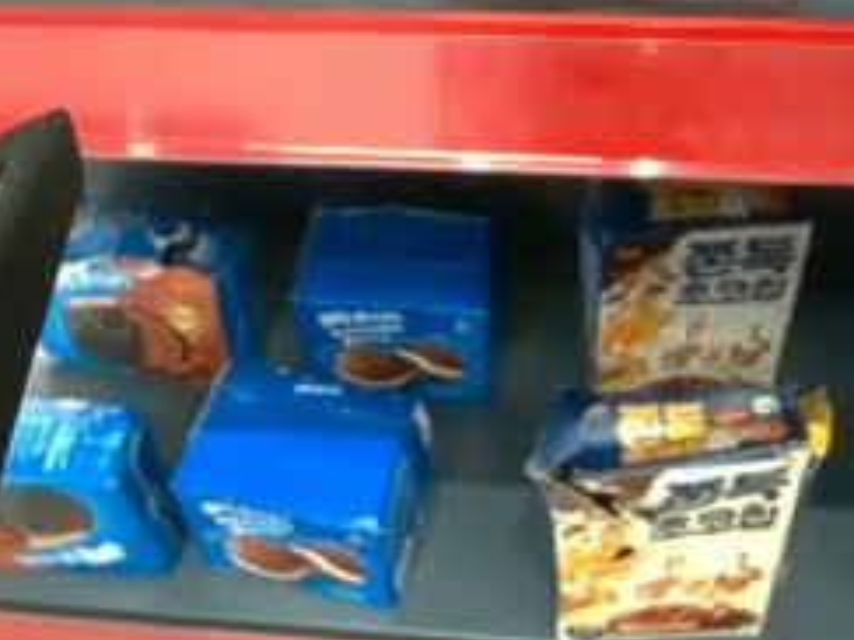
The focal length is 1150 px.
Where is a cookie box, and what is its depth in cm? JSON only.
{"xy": [306, 480], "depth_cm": 54.0}
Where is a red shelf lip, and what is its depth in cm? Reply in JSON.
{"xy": [509, 92], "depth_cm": 28.5}
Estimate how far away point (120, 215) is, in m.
0.639
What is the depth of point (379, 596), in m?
0.567
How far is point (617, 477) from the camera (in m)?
0.464
